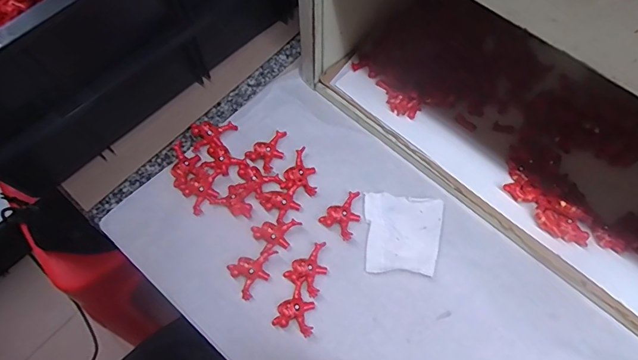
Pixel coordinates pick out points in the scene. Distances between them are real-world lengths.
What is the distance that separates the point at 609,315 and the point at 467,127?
0.21 metres

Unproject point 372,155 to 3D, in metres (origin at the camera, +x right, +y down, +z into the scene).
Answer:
(0.055, -0.025, 0.453)

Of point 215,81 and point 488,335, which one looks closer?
point 488,335

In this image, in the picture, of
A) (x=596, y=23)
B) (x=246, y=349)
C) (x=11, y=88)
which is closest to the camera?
(x=596, y=23)

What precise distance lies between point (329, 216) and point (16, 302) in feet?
3.41

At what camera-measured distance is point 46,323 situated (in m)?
1.08

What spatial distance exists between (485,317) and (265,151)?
0.26 m

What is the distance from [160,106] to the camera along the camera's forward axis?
0.47 meters

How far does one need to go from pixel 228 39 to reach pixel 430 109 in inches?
8.96

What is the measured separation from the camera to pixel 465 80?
46.5 centimetres

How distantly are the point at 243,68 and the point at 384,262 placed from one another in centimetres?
26.4

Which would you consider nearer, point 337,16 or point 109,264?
point 337,16

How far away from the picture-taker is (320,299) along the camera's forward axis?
39.5 cm

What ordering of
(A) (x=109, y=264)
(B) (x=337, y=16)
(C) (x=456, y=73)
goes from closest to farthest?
(B) (x=337, y=16) → (C) (x=456, y=73) → (A) (x=109, y=264)

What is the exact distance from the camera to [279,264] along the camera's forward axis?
405 mm

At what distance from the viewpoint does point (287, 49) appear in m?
0.52

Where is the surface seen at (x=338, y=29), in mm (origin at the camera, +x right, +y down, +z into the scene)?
(19, -149, 437)

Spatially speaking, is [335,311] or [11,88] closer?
[11,88]

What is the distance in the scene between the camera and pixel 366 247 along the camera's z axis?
41.4cm

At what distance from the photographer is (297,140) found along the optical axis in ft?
1.53

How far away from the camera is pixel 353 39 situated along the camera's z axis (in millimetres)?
473

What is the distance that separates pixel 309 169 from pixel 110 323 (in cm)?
55.0

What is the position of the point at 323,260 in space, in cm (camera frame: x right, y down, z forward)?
(0.4, 7.5, 41.0)
